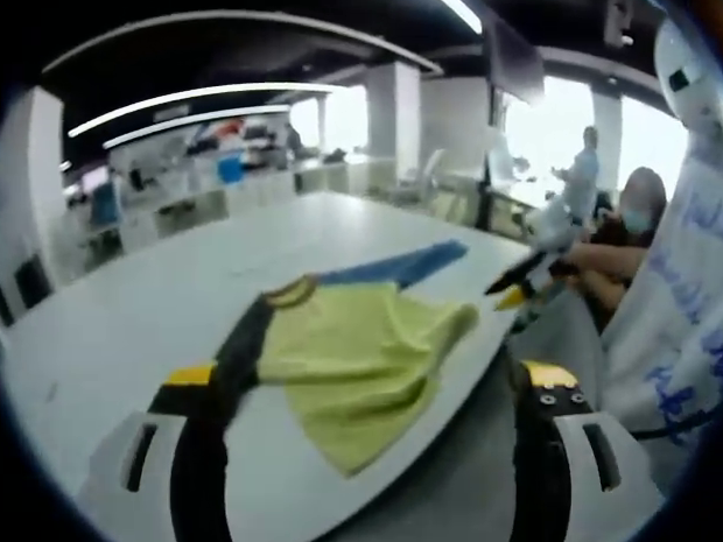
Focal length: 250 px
- Which object, the point at (334, 319) or the point at (194, 121), has more distance to the camera?
- the point at (194, 121)
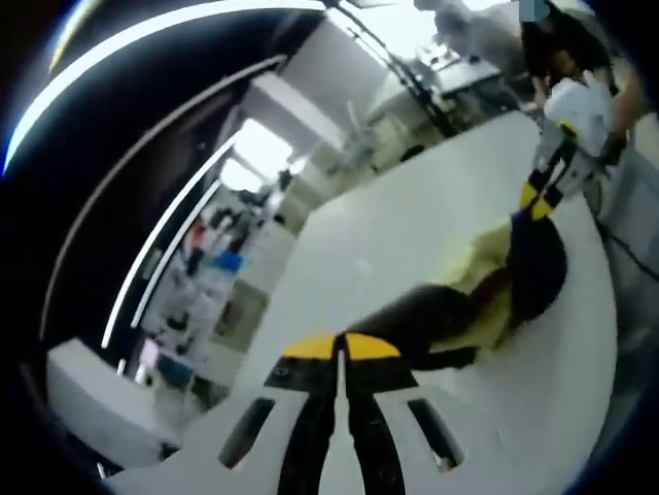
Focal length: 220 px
- Which object, the point at (408, 109) or the point at (322, 120), has more distance to the camera?
- the point at (322, 120)
